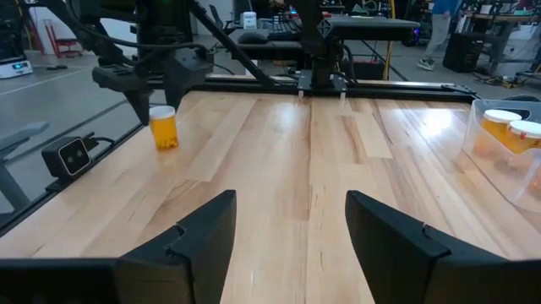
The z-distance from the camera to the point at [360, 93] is 0.712 m.
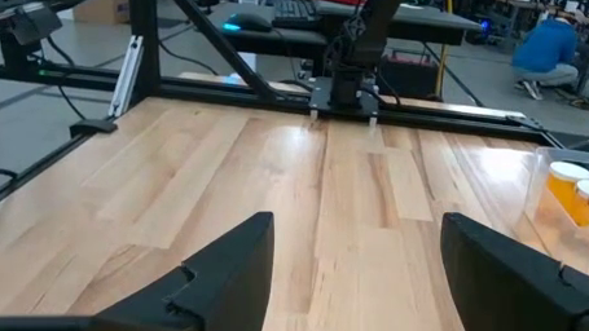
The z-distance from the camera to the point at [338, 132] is 0.706 m.
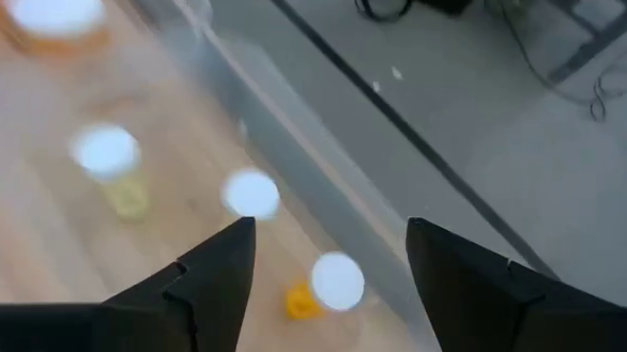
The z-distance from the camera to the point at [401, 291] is 0.239 m.
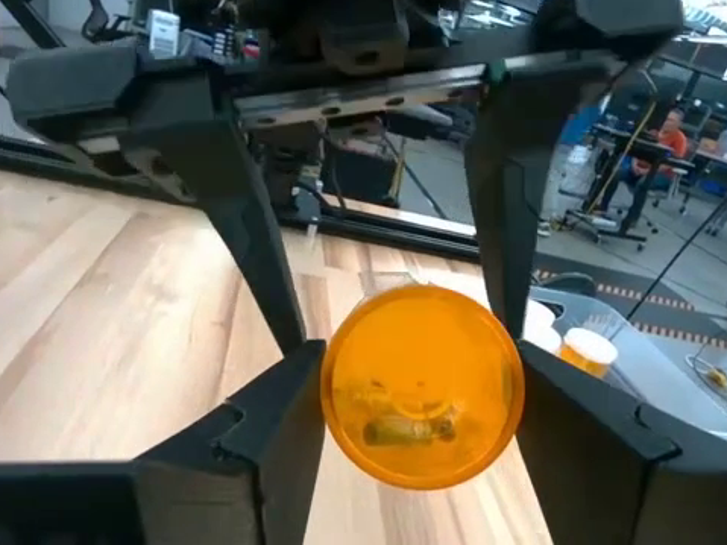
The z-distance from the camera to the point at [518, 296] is 0.153 m.
